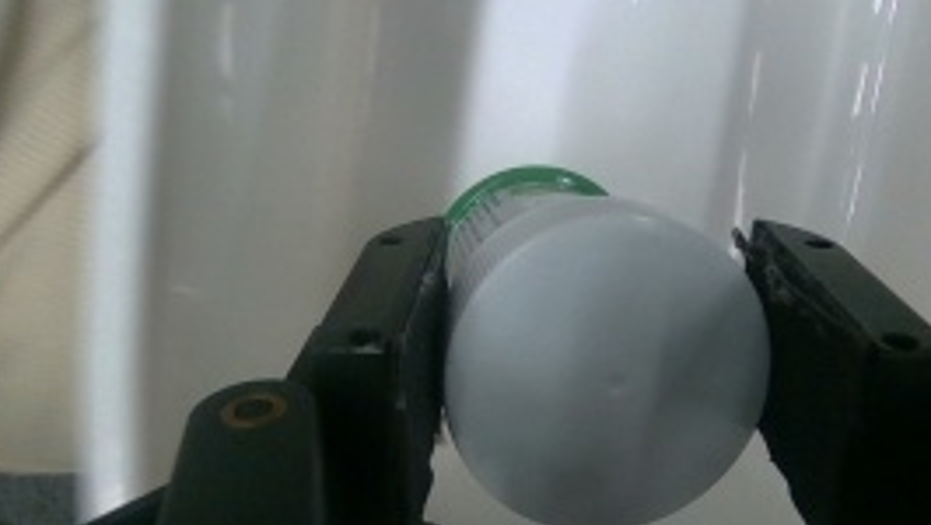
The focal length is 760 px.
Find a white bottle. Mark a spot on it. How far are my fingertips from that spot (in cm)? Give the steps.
Where the fingertips would meet: at (580, 292), depth ≈ 11.2 cm
White bottle: at (607, 369), depth ≈ 8.8 cm
Forward = object depth − fingertip depth = 8.8 − 11.2 = -2.4 cm
Right of the fingertips ≈ 0.1 cm
Down from the fingertips ≈ 0.7 cm
Total distance = √(forward² + right² + down²) = √((-2.4)² + 0.1² + 0.7²) = 2.5 cm
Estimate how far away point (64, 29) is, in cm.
25.2
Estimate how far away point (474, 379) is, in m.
0.088
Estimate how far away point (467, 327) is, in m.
0.088
